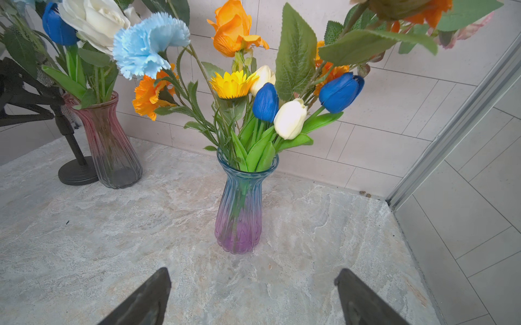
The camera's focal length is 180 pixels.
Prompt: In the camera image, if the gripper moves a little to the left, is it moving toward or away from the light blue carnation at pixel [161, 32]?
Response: Toward

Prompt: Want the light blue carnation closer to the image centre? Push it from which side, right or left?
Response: Left

